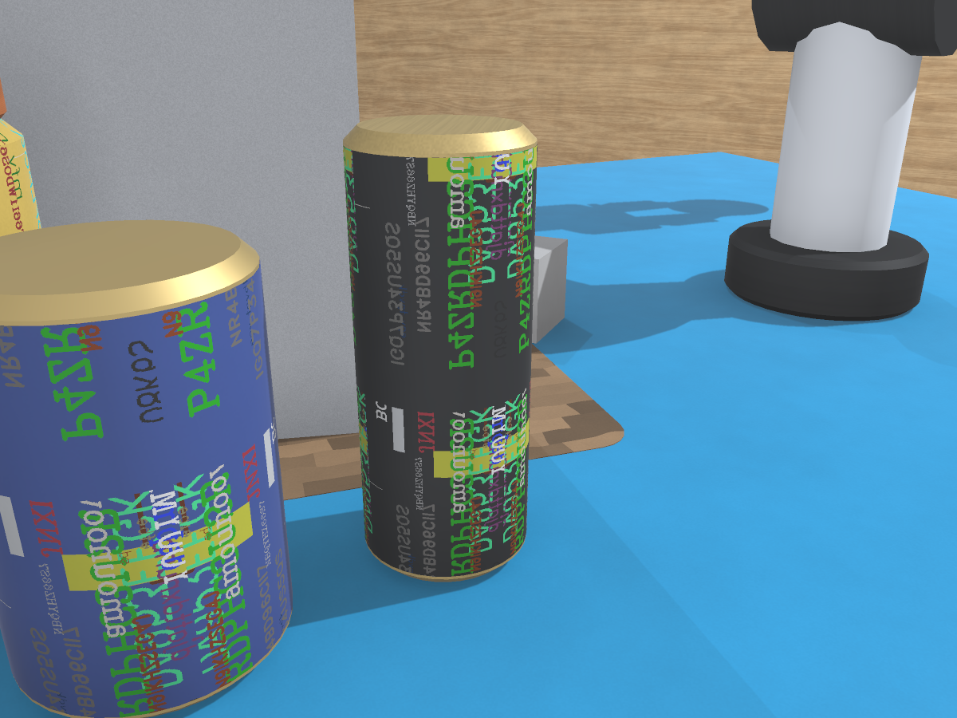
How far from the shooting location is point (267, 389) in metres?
0.211

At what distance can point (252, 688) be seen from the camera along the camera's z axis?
219 mm

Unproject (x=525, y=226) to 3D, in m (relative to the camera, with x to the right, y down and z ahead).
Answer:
(0.013, -0.036, 0.228)

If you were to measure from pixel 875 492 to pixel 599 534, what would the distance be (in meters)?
0.108

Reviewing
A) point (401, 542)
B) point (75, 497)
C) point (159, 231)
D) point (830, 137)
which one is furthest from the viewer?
point (830, 137)

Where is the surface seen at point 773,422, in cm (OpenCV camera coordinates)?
(12.7, 2.7, 36.2)

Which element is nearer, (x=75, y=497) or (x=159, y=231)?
(x=75, y=497)

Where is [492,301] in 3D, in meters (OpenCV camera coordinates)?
(0.004, -0.015, 0.226)

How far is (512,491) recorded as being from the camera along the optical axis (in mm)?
255

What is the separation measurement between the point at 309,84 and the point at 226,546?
171mm

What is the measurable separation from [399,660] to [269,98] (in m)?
0.193

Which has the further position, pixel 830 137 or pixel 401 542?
pixel 830 137

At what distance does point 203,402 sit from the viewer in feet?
0.613

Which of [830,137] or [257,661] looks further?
[830,137]

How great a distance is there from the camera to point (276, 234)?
31.5 cm

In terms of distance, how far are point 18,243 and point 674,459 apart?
0.237 meters

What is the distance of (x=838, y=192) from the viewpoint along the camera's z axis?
1.562 feet

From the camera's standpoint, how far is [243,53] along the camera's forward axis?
0.290 metres

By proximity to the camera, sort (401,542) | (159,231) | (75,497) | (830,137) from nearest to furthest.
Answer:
(75,497) → (159,231) → (401,542) → (830,137)

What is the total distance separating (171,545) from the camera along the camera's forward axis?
0.191 meters

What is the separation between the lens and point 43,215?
298 millimetres

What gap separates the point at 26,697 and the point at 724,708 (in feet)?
0.582

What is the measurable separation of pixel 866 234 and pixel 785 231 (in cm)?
4.4
